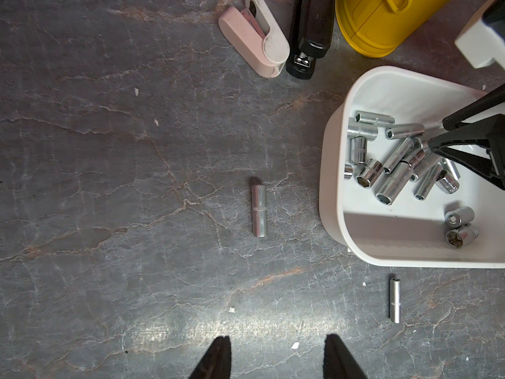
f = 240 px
Someone told to hand over the right one of the chrome socket near x=462, y=236 and the yellow cup, as seen in this photo, gives the chrome socket near x=462, y=236. Was that wrong? -> no
Which direction should the chrome socket near x=462, y=236 be nudged, left or right, to bring it sideways toward the black stapler in the picture? -> left
When a scanner sweeps this picture from top to bottom, does it reach the yellow cup later than the chrome socket near x=462, y=236? -> no
To set a cup at the far left of the pair in the image, next to which object should it go, the thin socket near x=258, y=191 or the yellow cup? -> the thin socket
Scanning the photo from top to bottom, do you reach the thin socket near x=258, y=191 after the black stapler? -> yes
